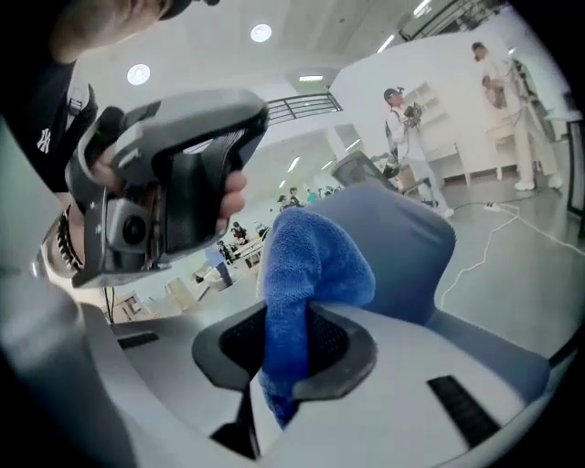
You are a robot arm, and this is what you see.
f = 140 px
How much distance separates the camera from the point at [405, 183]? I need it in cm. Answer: 243.5 centimetres or so.
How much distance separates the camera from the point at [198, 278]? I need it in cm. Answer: 420.5 centimetres or so.
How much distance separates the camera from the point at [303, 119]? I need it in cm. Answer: 296.0 centimetres or so.
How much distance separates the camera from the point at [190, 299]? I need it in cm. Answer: 304.0 centimetres or so.
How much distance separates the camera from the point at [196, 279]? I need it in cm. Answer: 416.0 centimetres or so.
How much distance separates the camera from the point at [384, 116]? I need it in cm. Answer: 232.1 centimetres or so.
